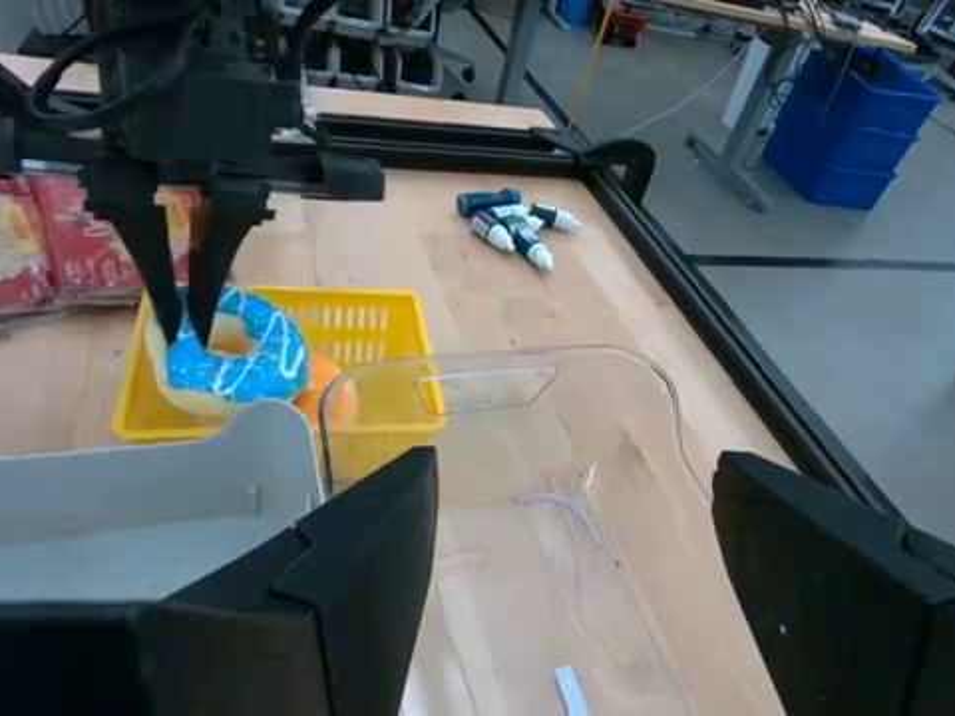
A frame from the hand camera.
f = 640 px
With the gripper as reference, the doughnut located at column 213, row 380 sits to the left.
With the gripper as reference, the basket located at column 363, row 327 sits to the left.
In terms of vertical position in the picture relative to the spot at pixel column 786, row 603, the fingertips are further up.
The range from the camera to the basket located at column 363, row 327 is 0.391m.
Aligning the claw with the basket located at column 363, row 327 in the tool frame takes 0.101m left and 0.062m down.
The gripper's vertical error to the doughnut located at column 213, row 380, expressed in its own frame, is 0.057m down.
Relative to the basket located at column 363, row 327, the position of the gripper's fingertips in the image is lower.
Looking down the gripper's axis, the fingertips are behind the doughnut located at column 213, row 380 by 0.178m.
